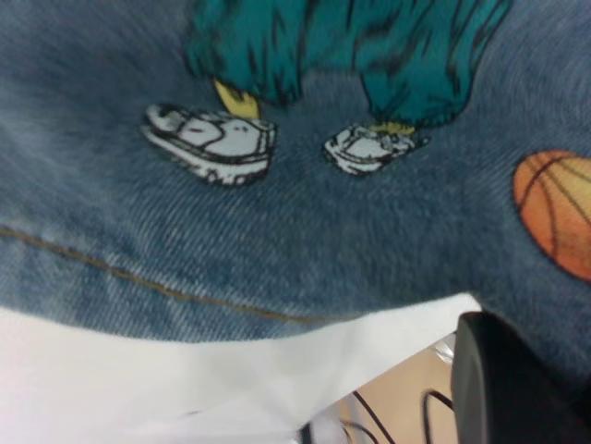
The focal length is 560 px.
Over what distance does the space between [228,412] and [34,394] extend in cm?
6.8

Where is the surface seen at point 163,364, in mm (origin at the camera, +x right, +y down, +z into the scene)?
(-47, 47, 195)

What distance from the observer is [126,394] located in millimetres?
200

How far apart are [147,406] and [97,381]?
2.1 centimetres

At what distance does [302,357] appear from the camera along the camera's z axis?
0.205 metres

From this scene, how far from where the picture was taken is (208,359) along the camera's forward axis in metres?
0.197

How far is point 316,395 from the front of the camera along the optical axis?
218 millimetres

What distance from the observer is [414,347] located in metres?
0.213

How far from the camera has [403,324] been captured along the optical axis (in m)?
0.204

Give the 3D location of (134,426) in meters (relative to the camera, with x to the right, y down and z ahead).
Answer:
(-0.062, 0.073, 0.210)

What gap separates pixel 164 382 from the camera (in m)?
0.200

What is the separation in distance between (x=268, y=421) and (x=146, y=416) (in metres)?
0.046

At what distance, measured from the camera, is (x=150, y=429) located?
213 millimetres

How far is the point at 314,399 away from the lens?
219 mm

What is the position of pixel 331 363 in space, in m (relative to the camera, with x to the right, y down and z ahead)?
(0.011, 0.050, 0.210)
